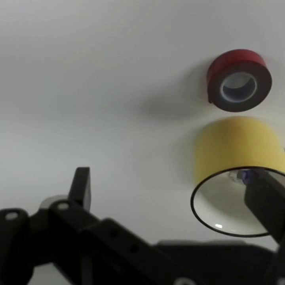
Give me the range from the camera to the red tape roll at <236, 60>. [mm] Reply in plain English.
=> The depth of the red tape roll at <236, 60> is 256 millimeters.
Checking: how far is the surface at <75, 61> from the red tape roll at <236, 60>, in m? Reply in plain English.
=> The segment joining the surface at <75, 61> and the red tape roll at <236, 60> has a length of 0.153 meters.
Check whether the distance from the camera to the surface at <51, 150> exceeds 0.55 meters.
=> no
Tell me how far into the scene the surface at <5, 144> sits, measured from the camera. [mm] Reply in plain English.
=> Looking through the camera, the surface at <5, 144> is about 382 millimeters away.
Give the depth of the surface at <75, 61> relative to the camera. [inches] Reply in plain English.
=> Along the camera's viewing axis, the surface at <75, 61> is 11.6 inches out.
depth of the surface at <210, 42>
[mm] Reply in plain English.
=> The surface at <210, 42> has a depth from the camera of 269 millimeters.
